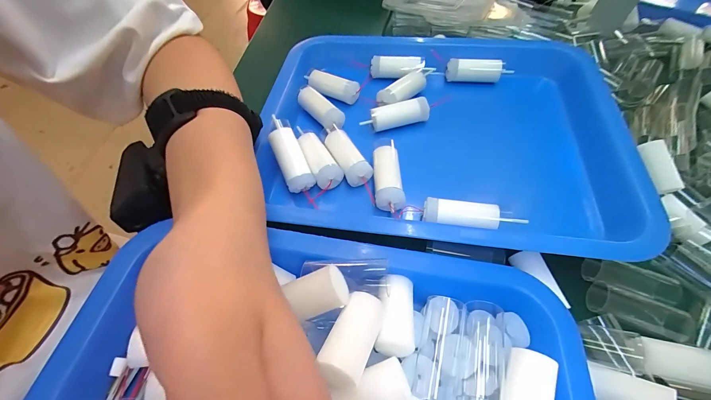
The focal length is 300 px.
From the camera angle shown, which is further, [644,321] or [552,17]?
[552,17]

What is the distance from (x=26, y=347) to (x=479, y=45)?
48.7 centimetres

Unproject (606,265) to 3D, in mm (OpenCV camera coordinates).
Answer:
(176, 46, 213)

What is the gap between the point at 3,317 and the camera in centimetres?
25.1

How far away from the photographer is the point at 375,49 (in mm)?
305

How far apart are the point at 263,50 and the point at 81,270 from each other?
1.898 ft

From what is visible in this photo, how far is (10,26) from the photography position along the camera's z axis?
167 millimetres

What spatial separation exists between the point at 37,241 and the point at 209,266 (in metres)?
0.269

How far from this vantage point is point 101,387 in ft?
0.502

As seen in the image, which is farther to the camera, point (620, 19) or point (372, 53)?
point (620, 19)

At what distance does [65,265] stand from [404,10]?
44.4 centimetres

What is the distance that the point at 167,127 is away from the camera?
0.187 metres

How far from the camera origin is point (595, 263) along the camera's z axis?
0.213 m

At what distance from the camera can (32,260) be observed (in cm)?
25.8

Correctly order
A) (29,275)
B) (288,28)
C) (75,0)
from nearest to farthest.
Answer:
(75,0) < (29,275) < (288,28)

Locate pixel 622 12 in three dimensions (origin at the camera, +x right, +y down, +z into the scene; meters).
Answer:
(0.345, -0.242, 0.392)

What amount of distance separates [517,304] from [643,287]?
0.352ft

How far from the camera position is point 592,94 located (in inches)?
11.24

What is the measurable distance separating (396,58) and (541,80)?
0.145 metres

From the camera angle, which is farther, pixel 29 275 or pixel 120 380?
pixel 29 275

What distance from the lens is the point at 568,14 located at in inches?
16.42

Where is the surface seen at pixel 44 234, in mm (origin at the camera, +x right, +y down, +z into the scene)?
(-256, 28, 250)

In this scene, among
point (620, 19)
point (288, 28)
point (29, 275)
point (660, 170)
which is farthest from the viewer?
point (288, 28)
